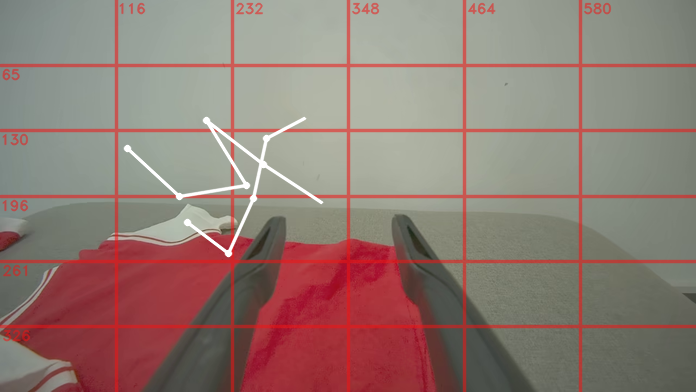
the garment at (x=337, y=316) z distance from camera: 0.241 metres
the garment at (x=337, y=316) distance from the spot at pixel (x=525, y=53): 0.568 metres
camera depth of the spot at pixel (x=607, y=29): 0.447 metres
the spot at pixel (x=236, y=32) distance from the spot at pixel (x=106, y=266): 0.478 metres
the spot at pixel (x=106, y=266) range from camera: 0.300 metres
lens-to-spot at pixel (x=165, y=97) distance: 0.585 metres
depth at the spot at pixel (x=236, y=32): 0.517 metres
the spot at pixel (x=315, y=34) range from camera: 0.504 metres
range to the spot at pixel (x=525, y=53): 0.479 metres
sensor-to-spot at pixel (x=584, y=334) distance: 0.228 metres
